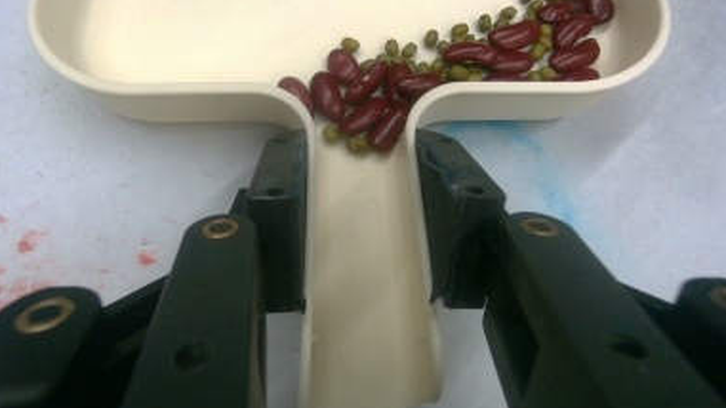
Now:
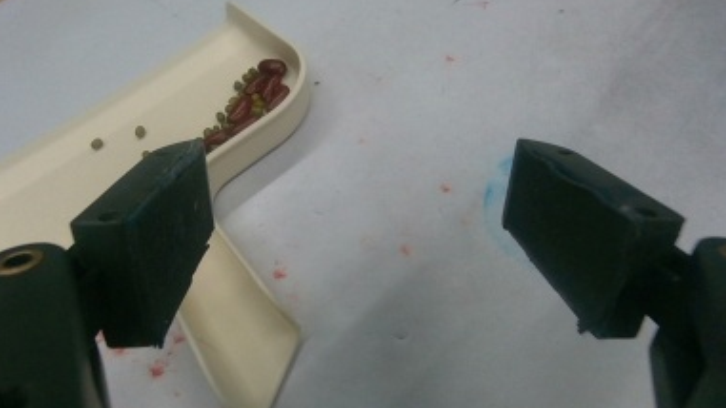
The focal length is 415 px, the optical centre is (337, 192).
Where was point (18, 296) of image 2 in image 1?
on the gripper
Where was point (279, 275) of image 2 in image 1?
[145, 258]
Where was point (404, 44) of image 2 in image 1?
out of view
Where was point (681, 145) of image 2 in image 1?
[643, 127]
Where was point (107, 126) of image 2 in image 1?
out of view
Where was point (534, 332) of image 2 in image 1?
[454, 347]
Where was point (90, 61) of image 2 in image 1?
out of view
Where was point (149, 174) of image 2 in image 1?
on the gripper
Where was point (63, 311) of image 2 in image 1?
on the gripper
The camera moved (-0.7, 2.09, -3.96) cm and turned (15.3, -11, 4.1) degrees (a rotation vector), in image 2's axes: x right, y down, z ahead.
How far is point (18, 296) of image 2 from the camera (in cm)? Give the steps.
Same point in image 1: it moves with the camera, so can't triangulate
Estimated depth ≈ 6.1 cm
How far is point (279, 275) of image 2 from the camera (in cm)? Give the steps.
Same point in image 1: (145, 258)
Lens distortion: small
Corrected for the turn = (145, 258) rotated by (-15.3, 11, -4.1) degrees = (233, 382)
Disparity in y = 382 - 275 = 107 px
Pixels from centre = 382 - 192 = 190 px
Depth = (focal length × move down - pixels from centre × move ahead) / disparity = (415 × 2.09 - 190 × (-3.96)) / 107 = (867.35 - (-752.4)) / 107 = 1619.75 / 107 = 15.1 cm
